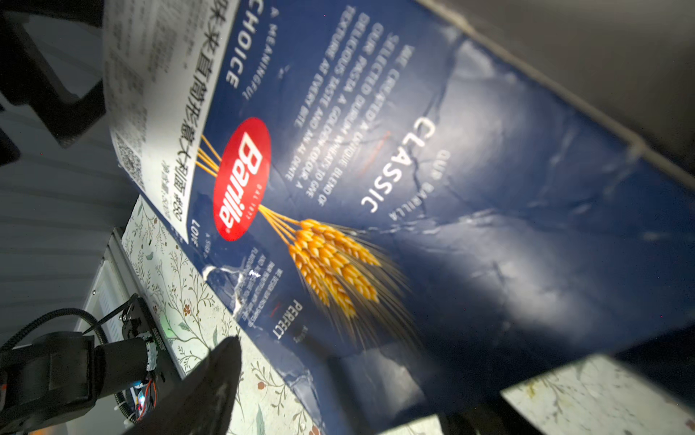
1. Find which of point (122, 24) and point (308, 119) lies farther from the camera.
point (122, 24)
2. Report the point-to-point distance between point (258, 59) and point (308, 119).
2.3 cm
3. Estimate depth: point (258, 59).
7.0 cm
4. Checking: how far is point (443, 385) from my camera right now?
6.4 cm
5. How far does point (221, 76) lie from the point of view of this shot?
7.8 cm
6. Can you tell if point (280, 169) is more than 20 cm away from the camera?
no
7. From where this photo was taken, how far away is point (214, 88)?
8.1 cm
